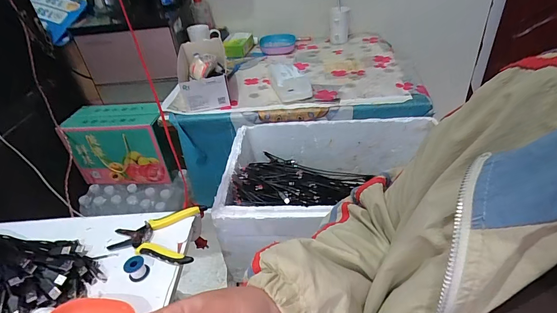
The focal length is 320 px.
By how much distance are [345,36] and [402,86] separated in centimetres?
46.2

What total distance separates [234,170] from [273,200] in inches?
4.69

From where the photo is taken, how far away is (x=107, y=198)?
1103 mm

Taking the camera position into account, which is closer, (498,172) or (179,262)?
(498,172)

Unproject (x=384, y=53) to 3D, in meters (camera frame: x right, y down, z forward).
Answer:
(0.369, -0.358, 1.133)

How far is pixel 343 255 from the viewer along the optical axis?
30.0 centimetres

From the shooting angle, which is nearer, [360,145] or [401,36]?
[360,145]

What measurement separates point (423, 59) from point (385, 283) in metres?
1.137

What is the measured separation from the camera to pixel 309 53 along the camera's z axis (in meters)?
1.190

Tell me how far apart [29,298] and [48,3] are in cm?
107.6

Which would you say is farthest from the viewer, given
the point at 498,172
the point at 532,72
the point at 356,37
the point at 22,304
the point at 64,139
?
the point at 356,37

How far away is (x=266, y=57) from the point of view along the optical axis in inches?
46.46

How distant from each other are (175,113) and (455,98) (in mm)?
1217

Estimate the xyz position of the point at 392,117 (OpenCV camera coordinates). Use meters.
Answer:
(0.292, -0.101, 0.834)

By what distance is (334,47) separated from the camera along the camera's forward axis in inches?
47.68

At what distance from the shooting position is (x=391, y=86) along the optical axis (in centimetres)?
91.2

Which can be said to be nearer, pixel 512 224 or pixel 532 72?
pixel 512 224

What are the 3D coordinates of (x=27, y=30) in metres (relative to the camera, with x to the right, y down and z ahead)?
(-0.710, -0.357, 0.918)

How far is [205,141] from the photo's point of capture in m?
0.911

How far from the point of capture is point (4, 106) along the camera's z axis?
88.7cm

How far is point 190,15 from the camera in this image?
114.5 cm

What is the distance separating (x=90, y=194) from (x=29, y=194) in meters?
0.264

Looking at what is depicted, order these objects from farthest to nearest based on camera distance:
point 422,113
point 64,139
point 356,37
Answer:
point 356,37 → point 64,139 → point 422,113
